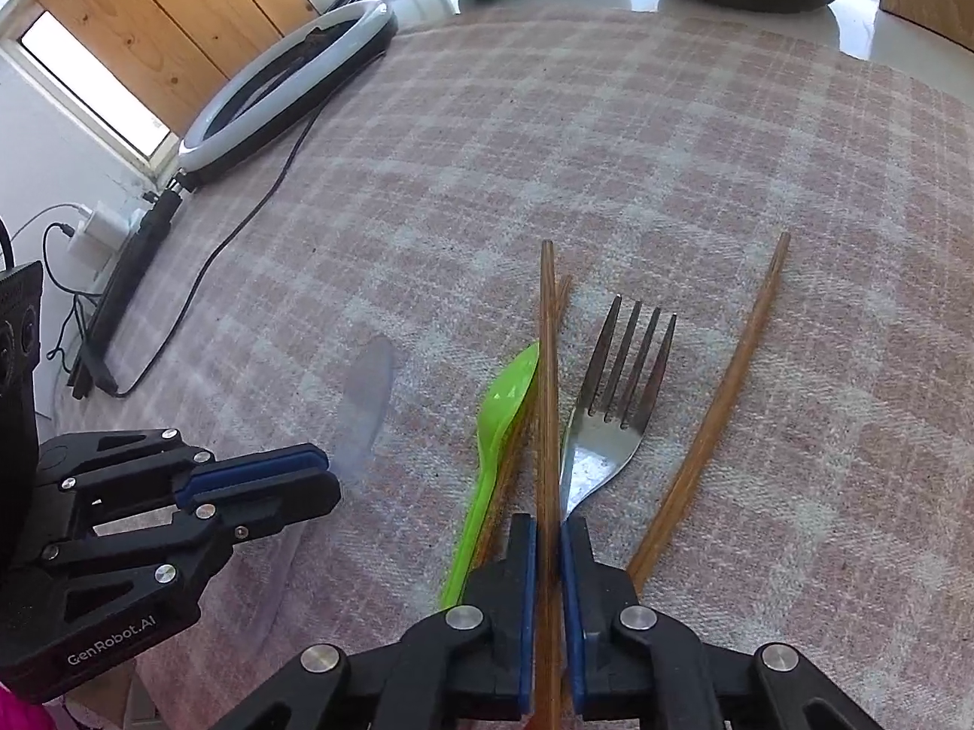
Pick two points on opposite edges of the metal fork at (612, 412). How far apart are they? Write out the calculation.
Real size: about 2.3 cm
Endpoints: (577, 401), (647, 424)
Size in the image = sqrt((647 - 577)^2 + (424 - 401)^2) = 74 px
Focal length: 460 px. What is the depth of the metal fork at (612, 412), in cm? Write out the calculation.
Distance = focal length * real size / size in the image = 460 * 2.3 / 74 = 14.3 cm
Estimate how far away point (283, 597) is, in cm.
15.7
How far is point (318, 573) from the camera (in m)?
0.156
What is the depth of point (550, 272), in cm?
16.5
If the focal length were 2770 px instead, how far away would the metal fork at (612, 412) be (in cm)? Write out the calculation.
Distance = focal length * real size / size in the image = 2770 * 2.3 / 74 = 86.1 cm
